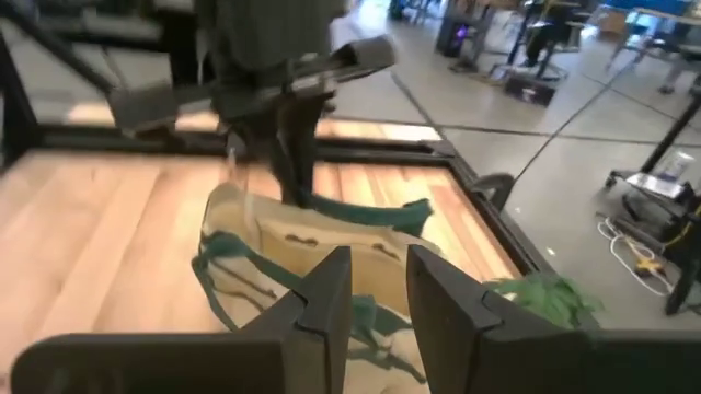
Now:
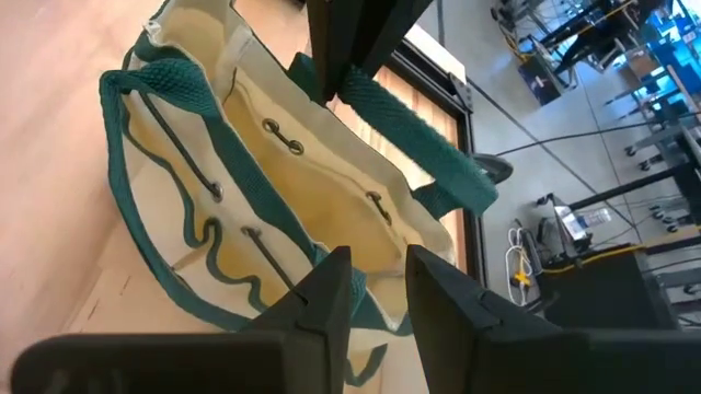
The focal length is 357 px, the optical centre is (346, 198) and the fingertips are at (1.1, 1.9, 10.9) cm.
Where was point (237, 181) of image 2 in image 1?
[281, 283]
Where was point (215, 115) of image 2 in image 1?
[252, 254]
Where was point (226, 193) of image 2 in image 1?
[278, 292]
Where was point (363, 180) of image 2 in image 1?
[364, 239]
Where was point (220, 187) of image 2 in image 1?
[274, 291]
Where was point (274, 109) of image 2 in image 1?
[288, 227]
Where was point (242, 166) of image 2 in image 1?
[280, 274]
